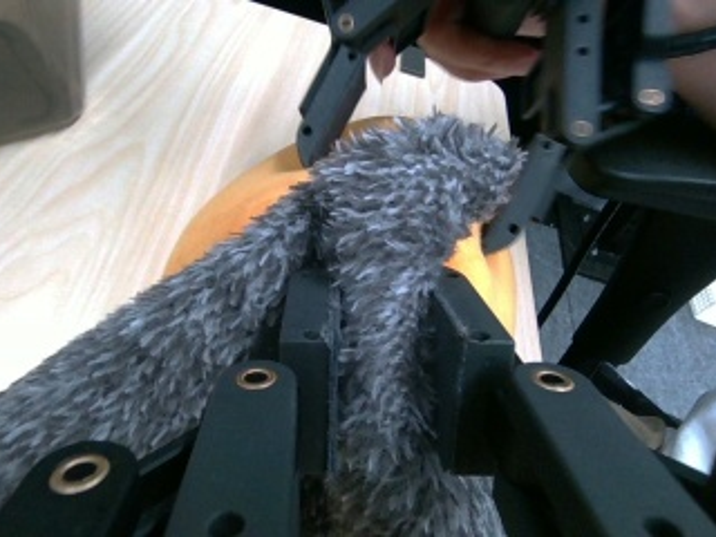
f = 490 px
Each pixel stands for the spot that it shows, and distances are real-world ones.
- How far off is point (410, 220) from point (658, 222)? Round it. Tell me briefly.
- It comes to 14 inches.
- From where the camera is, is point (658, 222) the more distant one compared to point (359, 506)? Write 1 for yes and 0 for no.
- 1
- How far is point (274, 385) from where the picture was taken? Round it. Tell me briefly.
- Around 3 inches.
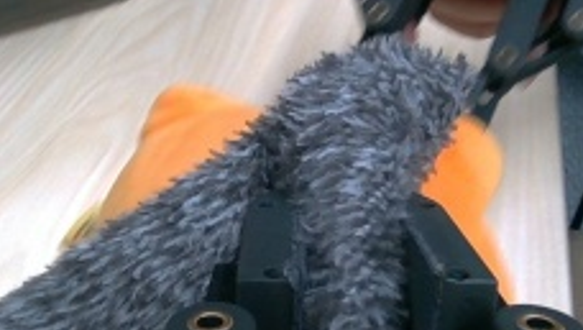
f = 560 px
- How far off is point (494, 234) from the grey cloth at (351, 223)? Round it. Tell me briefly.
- It comes to 8 inches.
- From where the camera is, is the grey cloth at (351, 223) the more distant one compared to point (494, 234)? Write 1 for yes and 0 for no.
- 0
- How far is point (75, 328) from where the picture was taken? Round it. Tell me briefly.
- Around 3 inches.
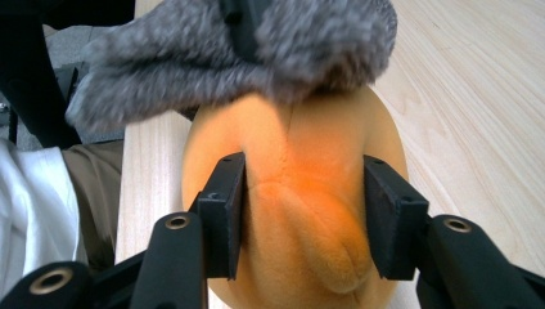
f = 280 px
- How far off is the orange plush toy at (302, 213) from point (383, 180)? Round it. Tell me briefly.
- It comes to 1 inch.
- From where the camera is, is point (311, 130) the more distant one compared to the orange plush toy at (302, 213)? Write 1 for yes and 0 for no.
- 1
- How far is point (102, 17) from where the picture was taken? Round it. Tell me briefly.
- Around 44 inches.
